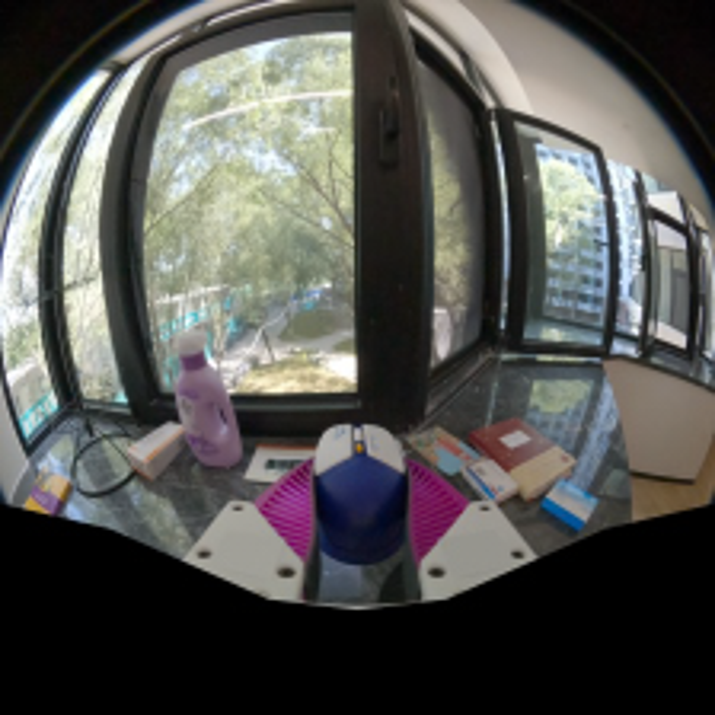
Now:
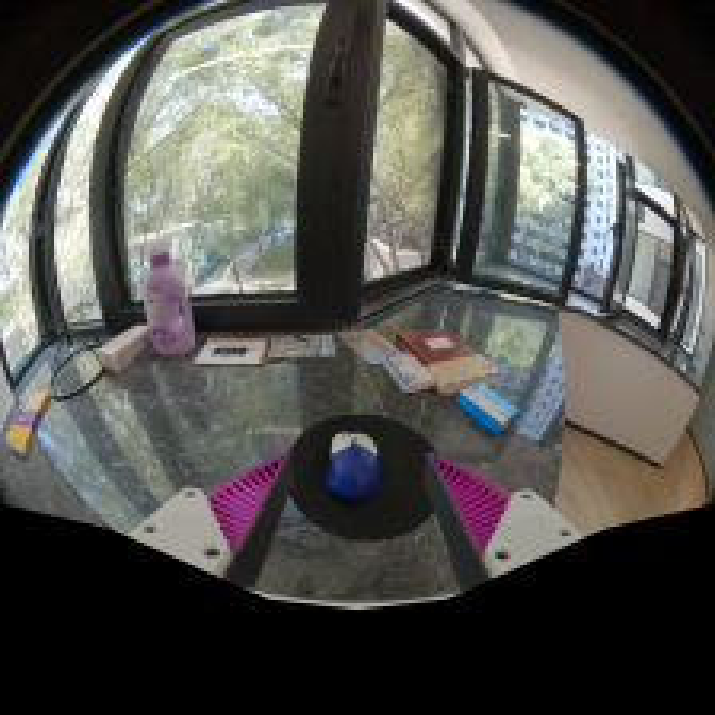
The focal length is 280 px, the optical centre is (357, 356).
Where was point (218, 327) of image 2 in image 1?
[267, 431]
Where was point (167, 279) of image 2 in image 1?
[204, 384]
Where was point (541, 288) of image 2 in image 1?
[586, 344]
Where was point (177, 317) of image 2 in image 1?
[219, 426]
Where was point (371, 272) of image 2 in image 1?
[432, 360]
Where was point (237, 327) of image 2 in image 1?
[290, 432]
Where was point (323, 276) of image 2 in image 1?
[389, 376]
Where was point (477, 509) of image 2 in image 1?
on the gripper
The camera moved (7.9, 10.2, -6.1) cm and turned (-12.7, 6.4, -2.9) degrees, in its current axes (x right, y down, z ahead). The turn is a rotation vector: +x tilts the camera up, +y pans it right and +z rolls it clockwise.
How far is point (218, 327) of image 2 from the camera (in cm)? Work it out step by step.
Match in image 1: (267, 431)
Lens distortion: too large to triangulate
Depth by eye ~ 64.8 cm
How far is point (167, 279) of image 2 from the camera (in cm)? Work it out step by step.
Match in image 1: (204, 384)
Lens distortion: too large to triangulate
Depth by eye ~ 46.6 cm
